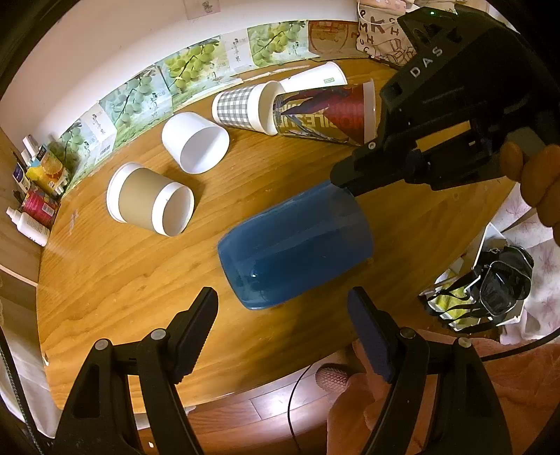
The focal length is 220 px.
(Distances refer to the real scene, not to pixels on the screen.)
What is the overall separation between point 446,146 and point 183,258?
24.3cm

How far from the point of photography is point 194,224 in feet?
0.699

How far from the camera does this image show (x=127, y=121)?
0.353 m

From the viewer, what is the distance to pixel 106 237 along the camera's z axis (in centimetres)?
22.3

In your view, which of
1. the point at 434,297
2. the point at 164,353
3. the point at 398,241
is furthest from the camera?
the point at 434,297

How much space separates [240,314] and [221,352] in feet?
0.126

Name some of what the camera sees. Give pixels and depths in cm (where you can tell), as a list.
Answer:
- brown-sleeved paper cup (151, 199): 16.7 cm
- printed clear cup (329, 113)
- white cup (196, 143): 21.0 cm
- blue cup (296, 241): 11.2 cm
- wooden tabletop (147, 280): 19.1 cm
- checked cup (245, 106): 21.4 cm

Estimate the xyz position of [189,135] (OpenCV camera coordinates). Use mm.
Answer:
(-96, -105, 197)

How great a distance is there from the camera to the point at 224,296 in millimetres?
178

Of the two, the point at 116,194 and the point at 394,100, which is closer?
the point at 394,100

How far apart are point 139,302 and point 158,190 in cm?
11.7

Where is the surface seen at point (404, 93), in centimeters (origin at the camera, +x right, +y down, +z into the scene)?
(4.8, -5.4, 5.9)

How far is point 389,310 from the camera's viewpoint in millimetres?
158

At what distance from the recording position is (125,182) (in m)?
0.169

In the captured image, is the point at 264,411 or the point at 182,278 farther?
the point at 264,411

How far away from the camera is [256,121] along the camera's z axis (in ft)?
0.723

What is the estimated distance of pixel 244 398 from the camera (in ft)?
2.312

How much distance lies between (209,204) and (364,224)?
0.537ft
